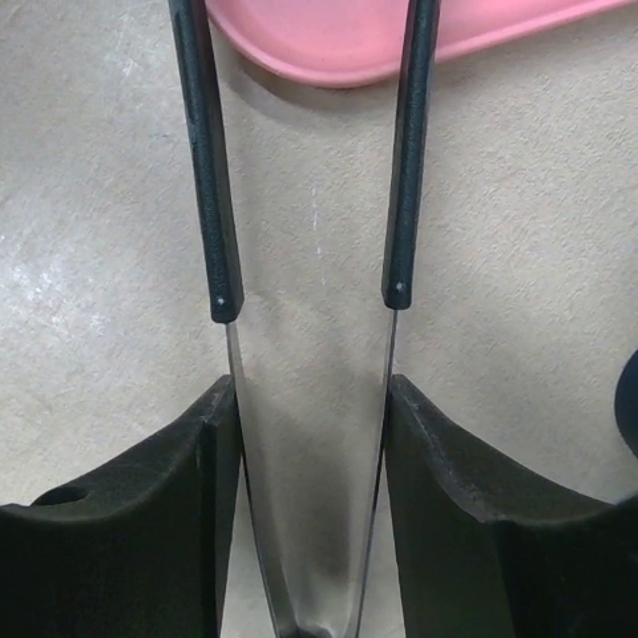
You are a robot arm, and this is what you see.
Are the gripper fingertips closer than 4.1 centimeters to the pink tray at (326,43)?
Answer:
no
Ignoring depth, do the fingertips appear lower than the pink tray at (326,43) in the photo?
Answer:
yes
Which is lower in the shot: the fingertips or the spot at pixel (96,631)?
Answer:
the spot at pixel (96,631)
